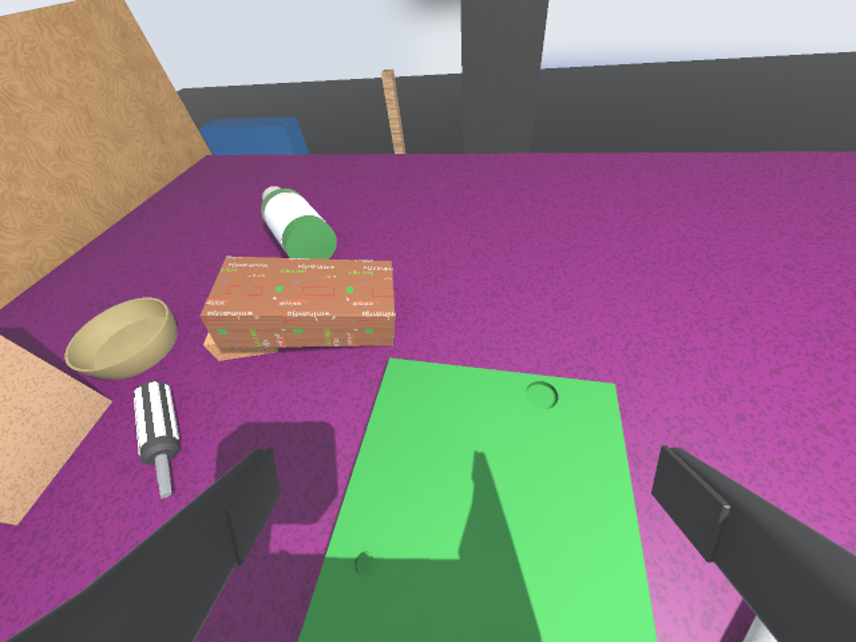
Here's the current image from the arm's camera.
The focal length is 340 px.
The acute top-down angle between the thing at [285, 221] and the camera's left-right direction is 55°.
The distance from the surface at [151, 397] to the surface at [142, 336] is 105 millimeters.
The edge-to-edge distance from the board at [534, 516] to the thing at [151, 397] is 116 millimeters.
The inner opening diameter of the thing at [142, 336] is 81 millimeters.
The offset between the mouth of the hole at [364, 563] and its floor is 4 millimeters.
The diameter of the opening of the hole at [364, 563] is 11 millimeters.
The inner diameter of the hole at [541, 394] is 23 millimeters.
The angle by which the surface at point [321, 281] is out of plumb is 77°.
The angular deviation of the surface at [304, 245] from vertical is 0°.
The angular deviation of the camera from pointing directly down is 41°.
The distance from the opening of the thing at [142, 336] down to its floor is 21 millimeters.
